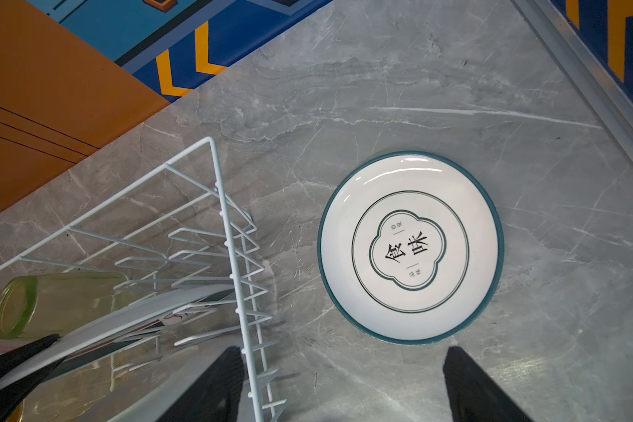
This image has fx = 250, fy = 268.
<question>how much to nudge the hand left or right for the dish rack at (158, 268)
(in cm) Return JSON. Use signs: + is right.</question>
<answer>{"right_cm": -27}</answer>
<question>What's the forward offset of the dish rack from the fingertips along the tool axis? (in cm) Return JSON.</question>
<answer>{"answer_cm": 24}</answer>
